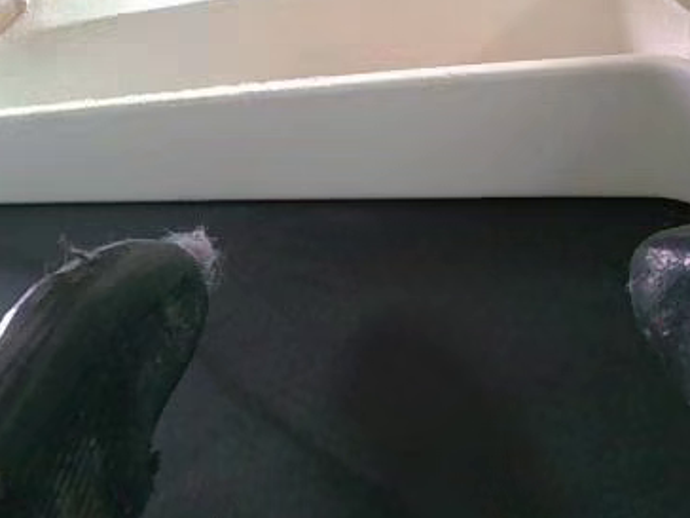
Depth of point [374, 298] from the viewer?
Its depth is about 17.4 cm.
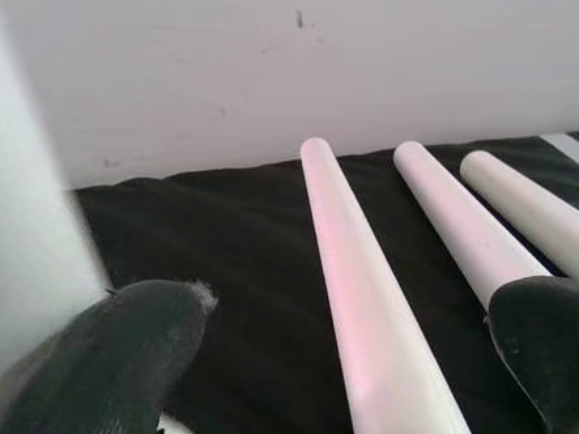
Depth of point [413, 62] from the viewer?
Its depth is about 46.3 cm.
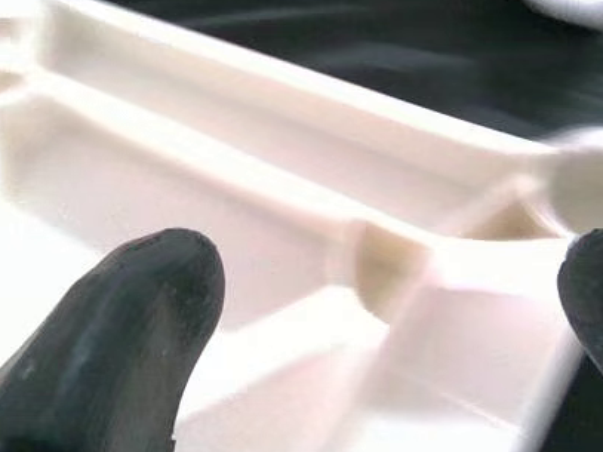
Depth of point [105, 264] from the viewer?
Its depth is about 8.1 cm.
